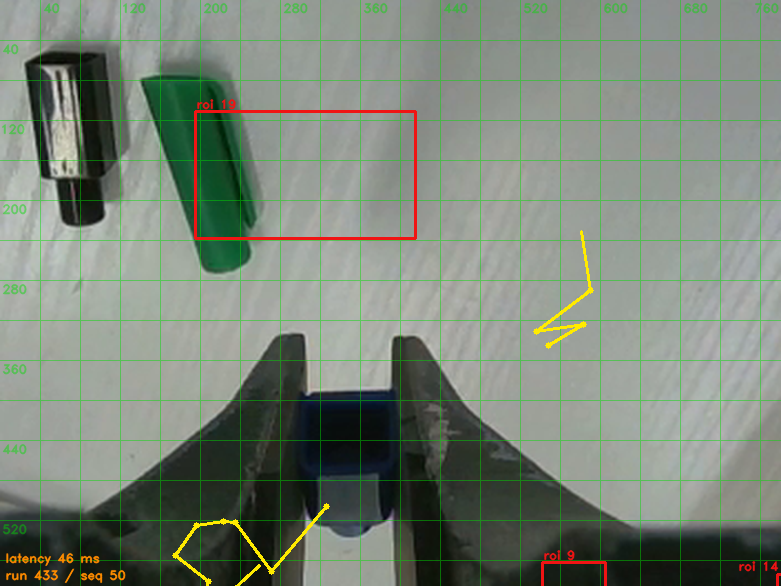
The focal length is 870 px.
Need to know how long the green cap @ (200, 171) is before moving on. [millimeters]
41mm
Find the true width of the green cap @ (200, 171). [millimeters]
15mm
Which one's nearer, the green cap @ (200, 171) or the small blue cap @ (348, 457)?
the small blue cap
